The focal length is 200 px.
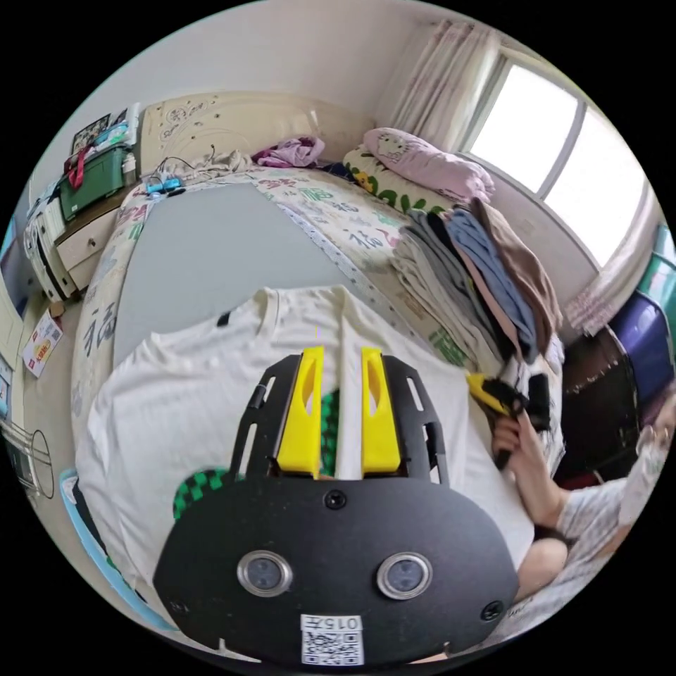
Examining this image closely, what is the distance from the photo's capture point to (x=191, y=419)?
18.9cm

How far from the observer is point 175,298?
276mm

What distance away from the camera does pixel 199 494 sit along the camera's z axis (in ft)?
0.479

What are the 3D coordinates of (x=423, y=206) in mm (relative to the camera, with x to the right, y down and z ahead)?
(437, -732, 845)

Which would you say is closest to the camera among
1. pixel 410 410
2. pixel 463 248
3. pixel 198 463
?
pixel 410 410

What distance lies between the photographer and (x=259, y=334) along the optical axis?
0.904ft

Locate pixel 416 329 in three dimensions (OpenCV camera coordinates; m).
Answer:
(0.155, -0.031, 0.391)

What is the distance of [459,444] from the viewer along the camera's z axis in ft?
0.844

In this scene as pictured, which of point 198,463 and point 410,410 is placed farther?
point 198,463

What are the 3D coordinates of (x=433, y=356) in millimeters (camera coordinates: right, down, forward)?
(170, 22, 341)

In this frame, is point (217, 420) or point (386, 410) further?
point (217, 420)

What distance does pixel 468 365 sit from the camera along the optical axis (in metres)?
0.378

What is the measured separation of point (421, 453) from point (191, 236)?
0.618 m

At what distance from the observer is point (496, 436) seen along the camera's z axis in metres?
0.278

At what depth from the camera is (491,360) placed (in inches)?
14.46

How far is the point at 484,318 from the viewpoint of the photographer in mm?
381

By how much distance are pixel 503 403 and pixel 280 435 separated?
378mm

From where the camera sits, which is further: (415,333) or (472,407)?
(415,333)

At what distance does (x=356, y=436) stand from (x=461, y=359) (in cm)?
29.8

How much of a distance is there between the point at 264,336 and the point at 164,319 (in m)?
0.186

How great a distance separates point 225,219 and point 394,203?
3.002 ft

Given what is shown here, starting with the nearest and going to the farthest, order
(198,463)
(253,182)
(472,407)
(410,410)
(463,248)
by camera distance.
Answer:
(410,410) → (198,463) → (472,407) → (463,248) → (253,182)

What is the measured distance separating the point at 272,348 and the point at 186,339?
0.424 ft
